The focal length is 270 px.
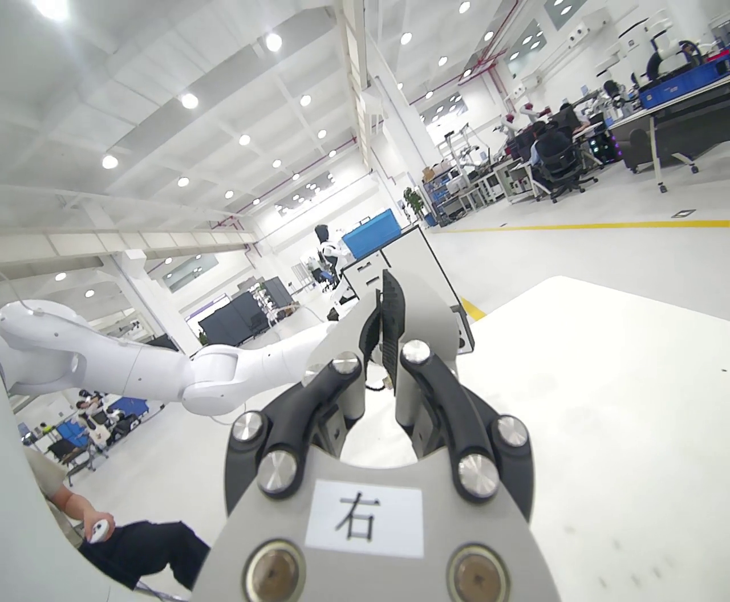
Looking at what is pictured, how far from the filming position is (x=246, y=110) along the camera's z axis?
4040mm

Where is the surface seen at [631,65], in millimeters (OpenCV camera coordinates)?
(2798, -2377, 2566)

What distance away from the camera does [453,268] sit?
3.967 metres

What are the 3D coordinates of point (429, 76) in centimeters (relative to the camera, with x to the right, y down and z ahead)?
(130.0, -451.0, 560.1)

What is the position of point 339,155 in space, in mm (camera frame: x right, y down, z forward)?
(-703, -3238, 6605)

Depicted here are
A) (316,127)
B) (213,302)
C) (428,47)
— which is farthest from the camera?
(213,302)

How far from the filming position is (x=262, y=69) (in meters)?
3.262

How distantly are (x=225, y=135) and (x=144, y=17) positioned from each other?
231.5cm

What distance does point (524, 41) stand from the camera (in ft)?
17.601

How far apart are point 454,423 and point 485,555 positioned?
1.00 inches

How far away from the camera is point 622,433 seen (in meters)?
0.276

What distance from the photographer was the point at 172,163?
13.778 ft

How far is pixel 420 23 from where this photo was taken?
13.106 ft

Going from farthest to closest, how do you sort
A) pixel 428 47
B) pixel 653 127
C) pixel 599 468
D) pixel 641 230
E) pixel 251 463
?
pixel 428 47 → pixel 653 127 → pixel 641 230 → pixel 599 468 → pixel 251 463

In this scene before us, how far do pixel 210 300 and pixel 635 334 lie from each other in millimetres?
7307

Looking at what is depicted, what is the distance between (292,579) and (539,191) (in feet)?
19.122

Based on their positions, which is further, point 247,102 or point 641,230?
point 247,102

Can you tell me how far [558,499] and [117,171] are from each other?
5439mm

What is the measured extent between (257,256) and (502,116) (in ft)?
21.300

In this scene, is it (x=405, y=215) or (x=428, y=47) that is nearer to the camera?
(x=428, y=47)

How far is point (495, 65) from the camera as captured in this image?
6.097 m

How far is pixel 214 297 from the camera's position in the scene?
20.920 ft

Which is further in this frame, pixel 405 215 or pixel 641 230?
pixel 405 215
